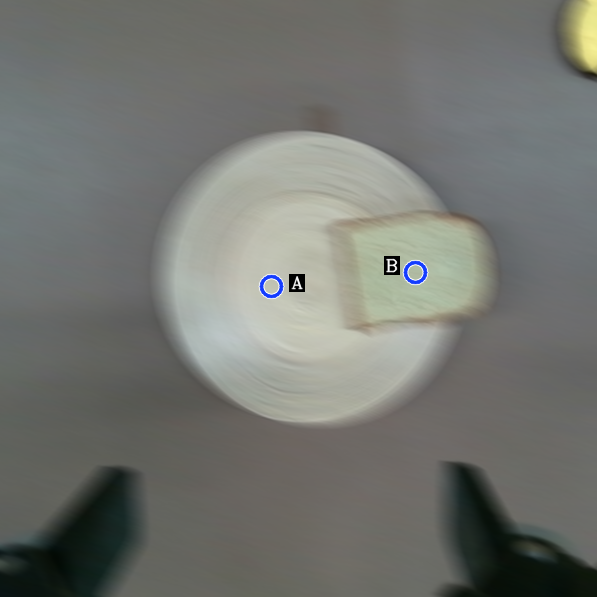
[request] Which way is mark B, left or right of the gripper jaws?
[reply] Right.
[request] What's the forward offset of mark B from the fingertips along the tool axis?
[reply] 366 mm.
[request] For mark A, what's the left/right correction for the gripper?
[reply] 52 mm left.
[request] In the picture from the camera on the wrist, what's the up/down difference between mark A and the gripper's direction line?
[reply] 16 mm up.
